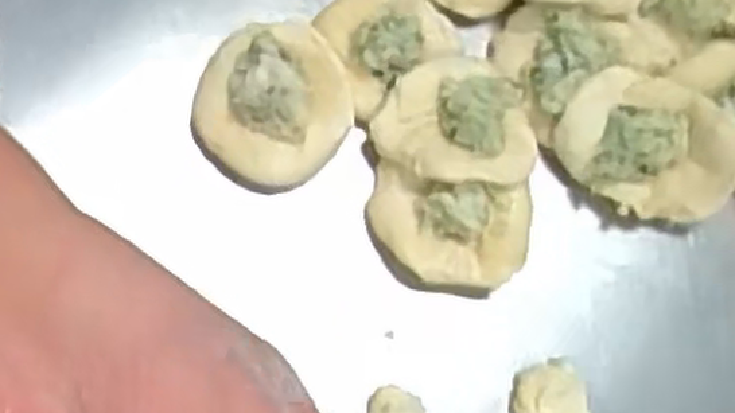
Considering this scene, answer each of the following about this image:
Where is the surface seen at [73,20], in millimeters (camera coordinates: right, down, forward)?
(-122, -77, 431)

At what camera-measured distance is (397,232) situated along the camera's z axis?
405mm

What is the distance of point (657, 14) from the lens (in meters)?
0.43

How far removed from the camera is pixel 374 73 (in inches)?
16.13

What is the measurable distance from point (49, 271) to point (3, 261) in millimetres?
12

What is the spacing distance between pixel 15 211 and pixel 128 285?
0.03 meters

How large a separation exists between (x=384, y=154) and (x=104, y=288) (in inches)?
6.54

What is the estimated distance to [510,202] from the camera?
0.40 meters

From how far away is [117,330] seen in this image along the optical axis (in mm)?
260

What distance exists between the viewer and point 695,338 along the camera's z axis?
42.6 centimetres

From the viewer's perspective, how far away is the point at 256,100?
38.9cm

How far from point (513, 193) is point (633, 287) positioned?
62 mm

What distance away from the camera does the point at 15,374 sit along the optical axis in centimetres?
25.7

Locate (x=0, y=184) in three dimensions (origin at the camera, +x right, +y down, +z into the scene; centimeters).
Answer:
(-9.4, -0.5, 26.5)

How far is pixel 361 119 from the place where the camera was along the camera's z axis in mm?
417

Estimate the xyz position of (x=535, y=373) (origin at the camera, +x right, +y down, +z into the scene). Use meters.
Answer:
(0.058, 0.059, 0.407)

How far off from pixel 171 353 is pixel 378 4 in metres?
0.20

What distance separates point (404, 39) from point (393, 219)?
0.221 feet
